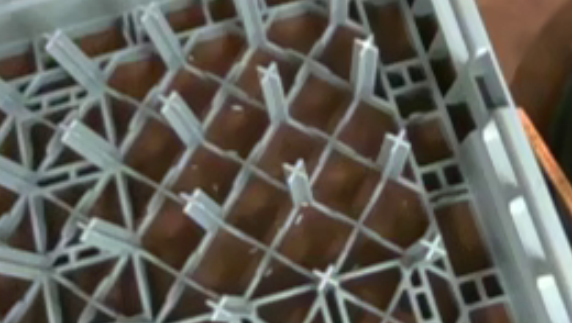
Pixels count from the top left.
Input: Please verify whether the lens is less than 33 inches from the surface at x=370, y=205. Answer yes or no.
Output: yes
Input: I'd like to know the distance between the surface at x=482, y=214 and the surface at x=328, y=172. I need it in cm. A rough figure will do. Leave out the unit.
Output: 9
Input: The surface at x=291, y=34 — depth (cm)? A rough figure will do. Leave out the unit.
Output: 46
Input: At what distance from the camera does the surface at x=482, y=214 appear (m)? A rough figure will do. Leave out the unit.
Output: 0.41
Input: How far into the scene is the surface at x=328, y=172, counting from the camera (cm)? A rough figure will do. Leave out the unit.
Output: 43
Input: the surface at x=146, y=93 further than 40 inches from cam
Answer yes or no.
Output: no
